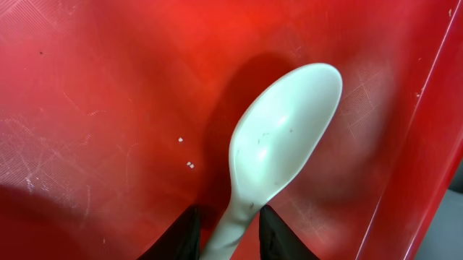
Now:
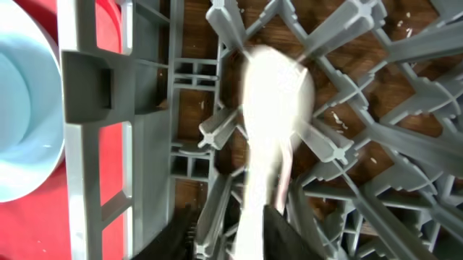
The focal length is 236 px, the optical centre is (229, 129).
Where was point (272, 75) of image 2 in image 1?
out of view
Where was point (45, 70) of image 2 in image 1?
out of view
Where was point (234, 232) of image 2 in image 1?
out of view
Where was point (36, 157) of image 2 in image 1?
out of view
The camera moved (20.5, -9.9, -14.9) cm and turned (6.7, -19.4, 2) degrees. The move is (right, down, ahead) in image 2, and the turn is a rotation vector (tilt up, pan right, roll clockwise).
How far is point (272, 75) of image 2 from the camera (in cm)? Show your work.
In image 1: out of view, so can't triangulate
Depth by eye ≈ 15.7 cm
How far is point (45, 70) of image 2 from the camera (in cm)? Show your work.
In image 1: out of view, so can't triangulate
Depth by eye ≈ 20.2 cm
